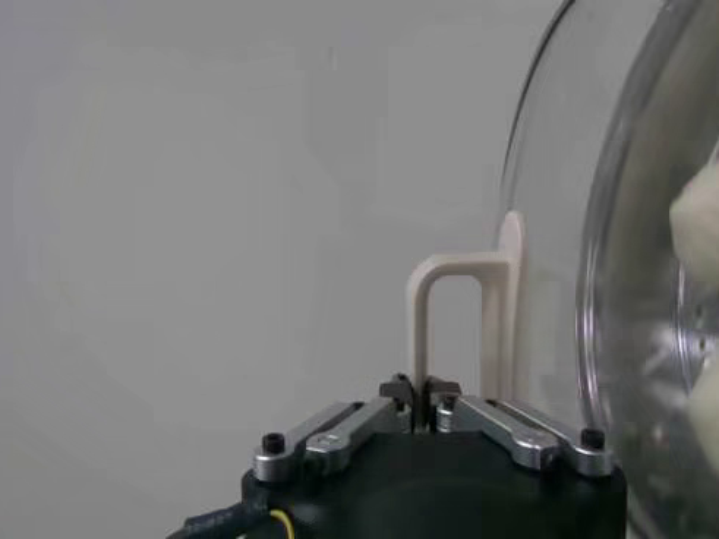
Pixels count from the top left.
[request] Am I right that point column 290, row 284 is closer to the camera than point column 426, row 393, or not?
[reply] No
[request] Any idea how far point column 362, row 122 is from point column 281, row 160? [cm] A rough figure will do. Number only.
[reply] 9
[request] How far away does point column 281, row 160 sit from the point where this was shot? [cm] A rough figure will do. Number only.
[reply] 51
